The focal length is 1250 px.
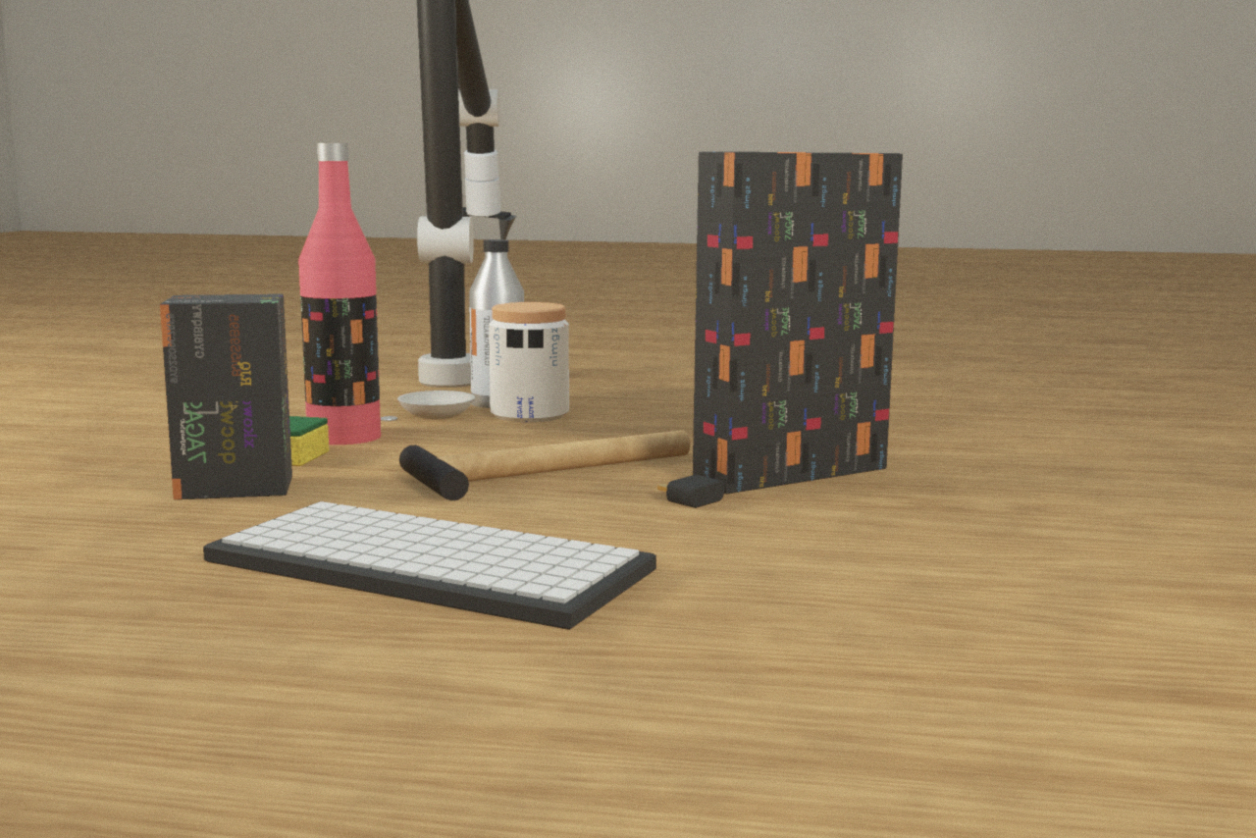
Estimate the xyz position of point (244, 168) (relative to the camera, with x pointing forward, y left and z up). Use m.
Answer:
(4.521, 1.383, 0.905)

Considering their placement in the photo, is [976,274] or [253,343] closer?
[253,343]

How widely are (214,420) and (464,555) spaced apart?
31.8 cm

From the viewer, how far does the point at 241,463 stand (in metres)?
1.075

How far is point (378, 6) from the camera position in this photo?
432.5cm

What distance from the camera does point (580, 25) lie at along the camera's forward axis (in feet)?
13.861

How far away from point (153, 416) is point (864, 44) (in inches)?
126.75

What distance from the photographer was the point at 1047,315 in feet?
7.833

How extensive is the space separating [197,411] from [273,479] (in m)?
0.085

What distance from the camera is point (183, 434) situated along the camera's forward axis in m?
1.061

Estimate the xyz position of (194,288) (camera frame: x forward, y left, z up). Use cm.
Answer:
(273.8, 94.6, 28.4)

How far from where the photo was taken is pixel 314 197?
450.1 cm

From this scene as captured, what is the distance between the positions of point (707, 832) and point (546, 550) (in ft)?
1.179

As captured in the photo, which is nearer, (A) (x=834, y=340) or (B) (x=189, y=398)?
(B) (x=189, y=398)

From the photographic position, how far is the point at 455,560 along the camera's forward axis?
86.3 cm

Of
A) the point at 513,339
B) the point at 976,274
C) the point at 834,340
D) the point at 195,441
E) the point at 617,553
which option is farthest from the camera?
the point at 976,274

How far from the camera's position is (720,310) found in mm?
1081
